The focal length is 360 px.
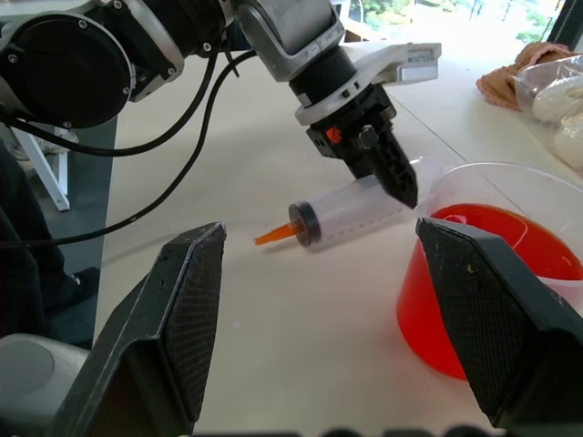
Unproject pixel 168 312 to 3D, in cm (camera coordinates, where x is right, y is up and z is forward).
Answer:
(-2.0, -1.7, 6.3)

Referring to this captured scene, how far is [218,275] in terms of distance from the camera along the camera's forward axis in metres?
0.092

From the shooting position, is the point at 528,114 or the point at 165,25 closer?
the point at 165,25

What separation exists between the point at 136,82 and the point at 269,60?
3.44 inches

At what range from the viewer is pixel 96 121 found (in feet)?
0.719

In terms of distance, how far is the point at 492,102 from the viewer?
0.528 meters

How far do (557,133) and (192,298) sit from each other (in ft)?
1.565

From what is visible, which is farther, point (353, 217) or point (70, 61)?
point (353, 217)

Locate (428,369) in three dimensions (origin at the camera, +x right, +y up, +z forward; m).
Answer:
(0.087, -0.093, 0.217)

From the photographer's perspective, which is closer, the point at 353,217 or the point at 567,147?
the point at 353,217

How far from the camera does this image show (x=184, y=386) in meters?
0.065

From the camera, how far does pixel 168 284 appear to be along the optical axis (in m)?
0.068

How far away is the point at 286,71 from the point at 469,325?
7.56 inches

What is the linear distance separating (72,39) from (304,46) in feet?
0.426

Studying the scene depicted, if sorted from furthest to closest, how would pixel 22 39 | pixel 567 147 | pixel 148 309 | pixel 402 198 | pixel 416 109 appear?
pixel 416 109 → pixel 567 147 → pixel 402 198 → pixel 22 39 → pixel 148 309

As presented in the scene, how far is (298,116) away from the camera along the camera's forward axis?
249 millimetres

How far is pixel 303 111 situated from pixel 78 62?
137 mm

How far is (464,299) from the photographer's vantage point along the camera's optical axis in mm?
77

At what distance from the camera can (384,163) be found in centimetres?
24.5

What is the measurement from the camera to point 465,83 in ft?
1.974

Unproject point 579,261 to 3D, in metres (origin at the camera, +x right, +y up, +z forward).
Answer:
(0.152, -0.023, 0.184)

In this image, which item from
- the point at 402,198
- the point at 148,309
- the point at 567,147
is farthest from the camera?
the point at 567,147
